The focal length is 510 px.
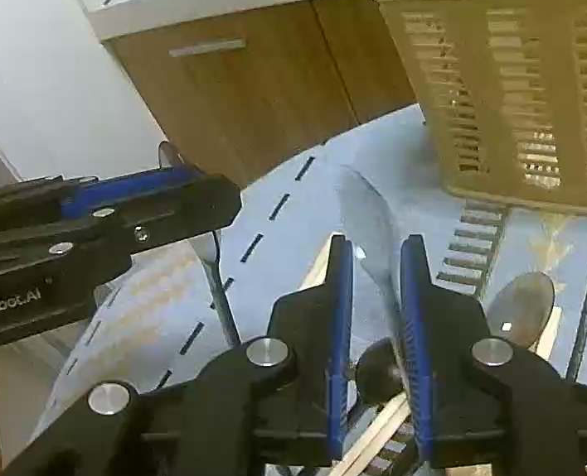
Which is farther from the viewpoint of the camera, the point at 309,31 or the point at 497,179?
the point at 309,31

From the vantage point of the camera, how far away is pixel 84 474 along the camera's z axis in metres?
0.063

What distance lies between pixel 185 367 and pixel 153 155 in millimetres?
603

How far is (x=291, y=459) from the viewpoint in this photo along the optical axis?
0.076 metres

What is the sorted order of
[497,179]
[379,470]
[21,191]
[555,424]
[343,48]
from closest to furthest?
[555,424]
[21,191]
[379,470]
[497,179]
[343,48]

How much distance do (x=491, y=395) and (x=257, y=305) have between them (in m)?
0.267

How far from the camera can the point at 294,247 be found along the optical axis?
0.357 m

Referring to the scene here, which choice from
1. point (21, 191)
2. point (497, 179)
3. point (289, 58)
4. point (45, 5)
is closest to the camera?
point (21, 191)

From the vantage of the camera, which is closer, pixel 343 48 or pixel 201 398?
pixel 201 398

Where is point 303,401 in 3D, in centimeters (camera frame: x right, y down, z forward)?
(0.1, 2.6, 8.0)

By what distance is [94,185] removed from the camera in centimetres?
19.5

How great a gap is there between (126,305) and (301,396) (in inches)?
13.67

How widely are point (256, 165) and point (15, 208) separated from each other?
0.630m

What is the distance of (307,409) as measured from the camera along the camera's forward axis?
0.078 metres

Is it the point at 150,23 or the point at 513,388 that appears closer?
the point at 513,388

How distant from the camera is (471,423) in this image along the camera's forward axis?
72mm

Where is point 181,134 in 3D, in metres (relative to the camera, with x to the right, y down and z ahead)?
(-0.194, -0.169, 0.846)

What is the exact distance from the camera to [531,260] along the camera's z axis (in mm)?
262

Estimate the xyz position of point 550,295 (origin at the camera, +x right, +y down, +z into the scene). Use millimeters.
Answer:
(129, 34, 238)

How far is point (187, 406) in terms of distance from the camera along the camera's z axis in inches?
2.97

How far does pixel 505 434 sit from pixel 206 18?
623mm

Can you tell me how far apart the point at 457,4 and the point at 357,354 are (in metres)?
0.189

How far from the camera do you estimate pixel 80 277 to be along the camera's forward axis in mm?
125
